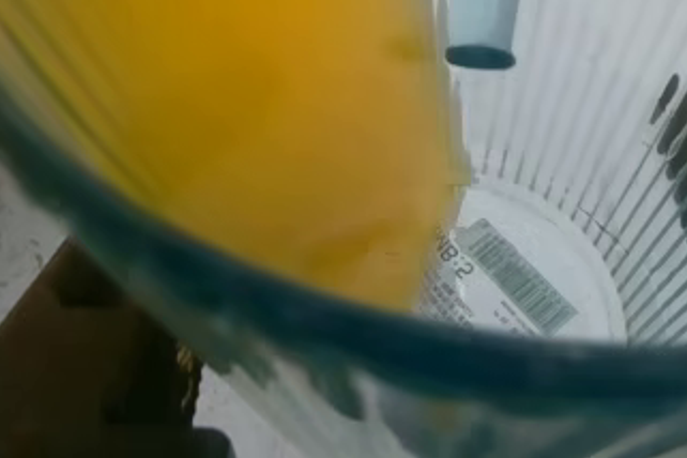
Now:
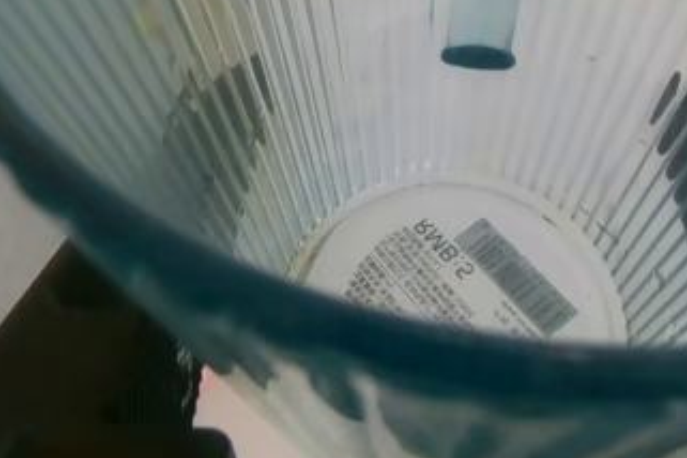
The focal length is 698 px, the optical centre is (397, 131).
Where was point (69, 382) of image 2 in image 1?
on the gripper
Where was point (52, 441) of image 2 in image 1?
on the gripper
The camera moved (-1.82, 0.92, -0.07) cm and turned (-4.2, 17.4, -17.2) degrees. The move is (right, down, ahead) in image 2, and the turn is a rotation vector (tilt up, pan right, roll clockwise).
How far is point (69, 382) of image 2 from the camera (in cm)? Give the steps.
In image 1: it moves with the camera, so can't triangulate
Depth by eye ≈ 7.0 cm
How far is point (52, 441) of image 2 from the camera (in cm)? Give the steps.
In image 1: it moves with the camera, so can't triangulate
Depth by eye ≈ 6.4 cm
